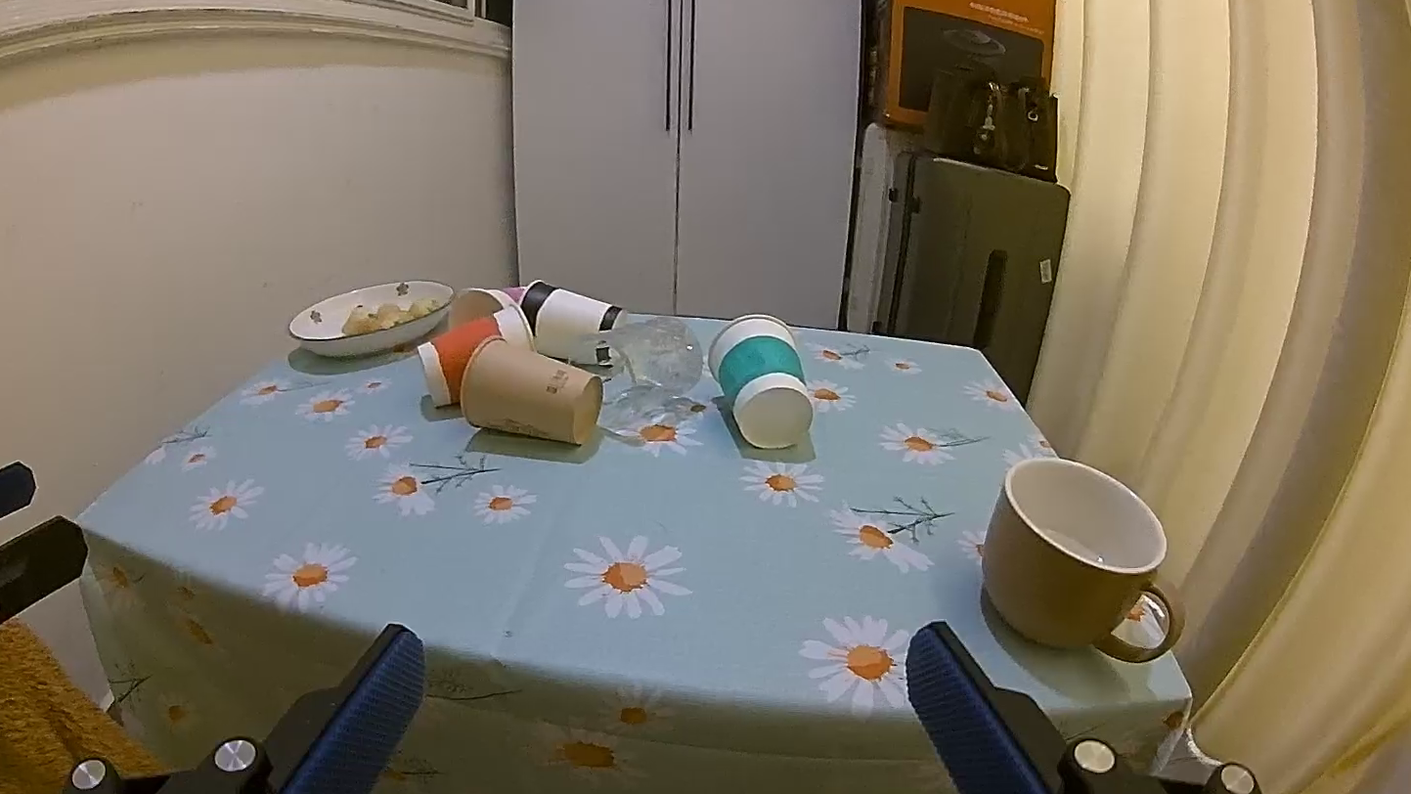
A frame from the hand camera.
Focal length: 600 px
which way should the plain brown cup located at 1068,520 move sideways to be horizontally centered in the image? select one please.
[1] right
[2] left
[2]
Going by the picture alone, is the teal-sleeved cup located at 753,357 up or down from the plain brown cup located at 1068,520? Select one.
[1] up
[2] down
[1]
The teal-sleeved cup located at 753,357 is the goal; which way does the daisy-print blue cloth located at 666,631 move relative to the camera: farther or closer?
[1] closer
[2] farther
[2]
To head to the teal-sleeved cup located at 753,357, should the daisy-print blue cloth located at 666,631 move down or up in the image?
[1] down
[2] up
[2]
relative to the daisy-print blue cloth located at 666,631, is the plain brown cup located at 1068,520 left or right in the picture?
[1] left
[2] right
[2]
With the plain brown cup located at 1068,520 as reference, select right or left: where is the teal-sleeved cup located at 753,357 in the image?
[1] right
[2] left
[2]
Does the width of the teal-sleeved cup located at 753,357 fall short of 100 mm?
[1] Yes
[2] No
[1]
